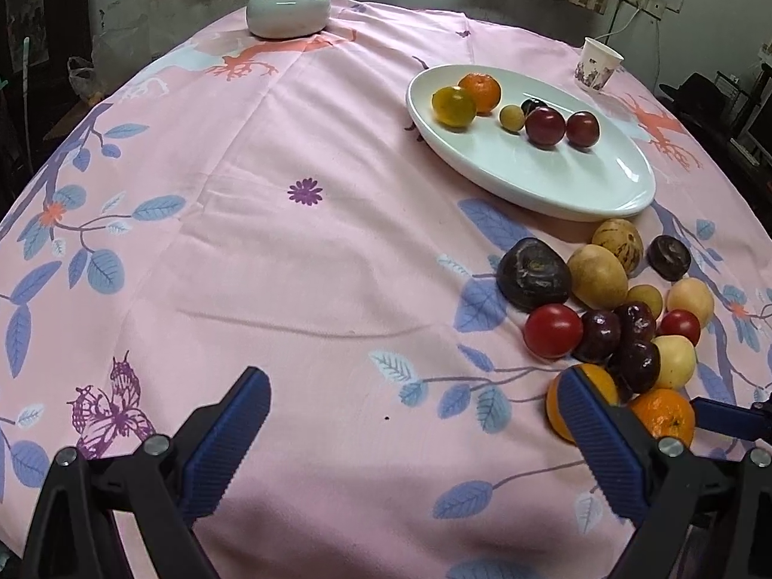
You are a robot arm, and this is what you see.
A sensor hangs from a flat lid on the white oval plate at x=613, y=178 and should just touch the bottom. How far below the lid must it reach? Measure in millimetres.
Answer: 28
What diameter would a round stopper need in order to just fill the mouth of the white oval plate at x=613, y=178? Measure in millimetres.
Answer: 244
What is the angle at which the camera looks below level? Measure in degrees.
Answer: 54
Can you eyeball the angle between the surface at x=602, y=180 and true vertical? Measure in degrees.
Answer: 86
